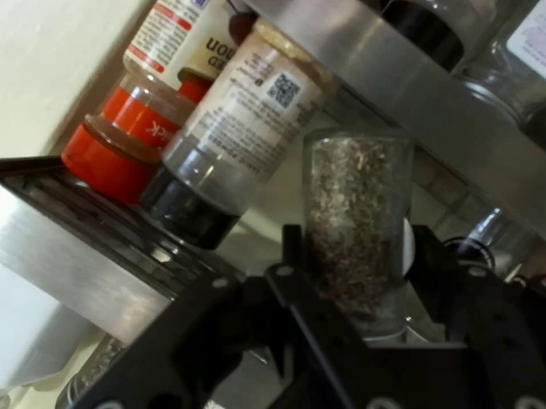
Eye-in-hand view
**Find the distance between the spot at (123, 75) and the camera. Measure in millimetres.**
211 millimetres.

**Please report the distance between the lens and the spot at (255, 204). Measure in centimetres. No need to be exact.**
24 centimetres.

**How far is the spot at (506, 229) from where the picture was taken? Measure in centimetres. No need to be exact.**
20 centimetres.

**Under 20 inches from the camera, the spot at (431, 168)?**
Yes.

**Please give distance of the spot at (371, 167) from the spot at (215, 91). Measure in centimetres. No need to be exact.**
7 centimetres.

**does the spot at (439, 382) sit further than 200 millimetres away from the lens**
No.

